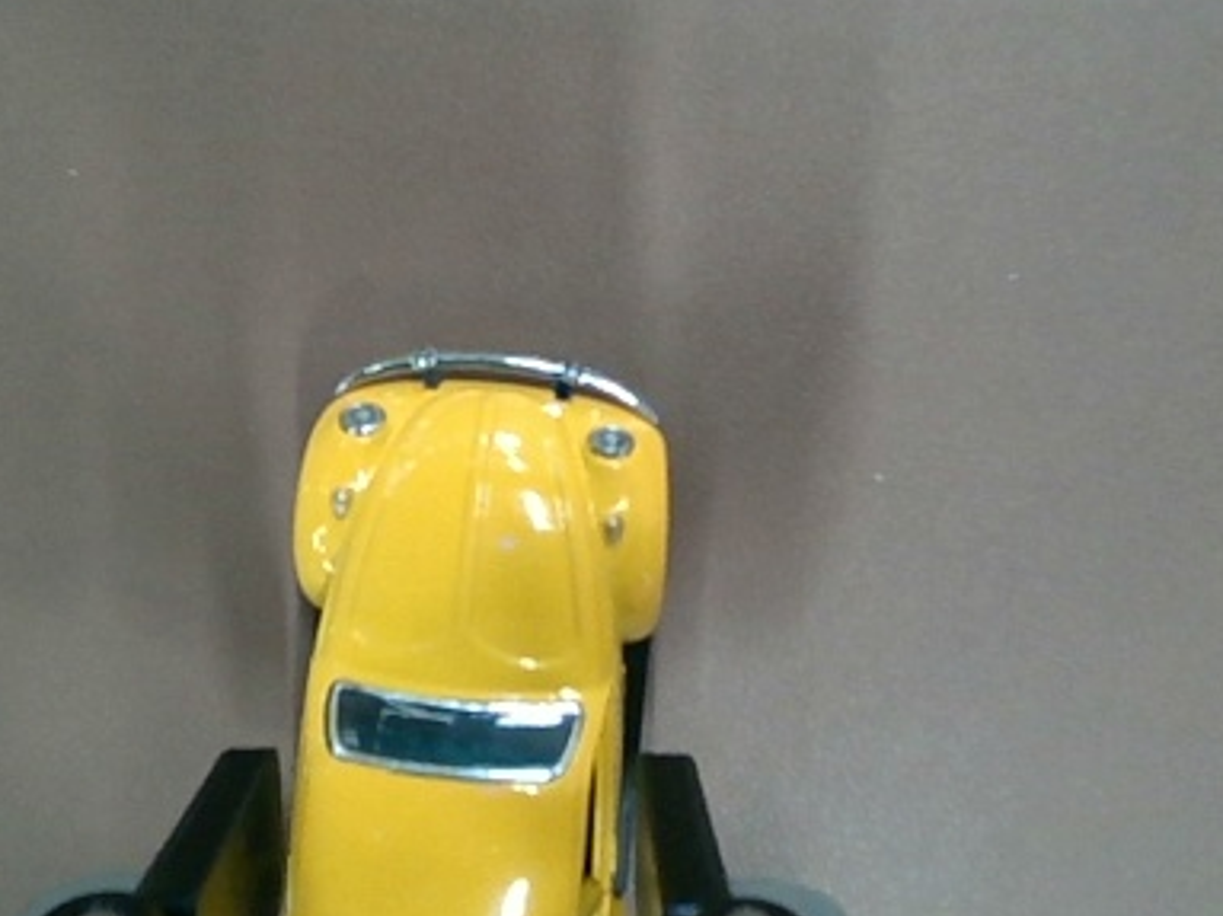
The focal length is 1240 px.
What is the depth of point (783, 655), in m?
0.175
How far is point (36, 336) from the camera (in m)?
0.173
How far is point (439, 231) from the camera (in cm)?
16.9
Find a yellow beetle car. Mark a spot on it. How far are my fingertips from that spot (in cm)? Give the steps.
Where the fingertips would meet: pixel (466, 821), depth ~ 16.4 cm
Yellow beetle car: pixel (480, 528), depth ~ 14.5 cm
Ahead = object depth - fingertip depth = 14.5 - 16.4 = -1.9 cm
Right of the fingertips ~ 0.3 cm
Down from the fingertips ~ -4.1 cm
Straight-line distance = sqrt(ahead**2 + right**2 + down**2) = sqrt((-1.9)**2 + 0.3**2 + (-4.1)**2) = 4.5 cm
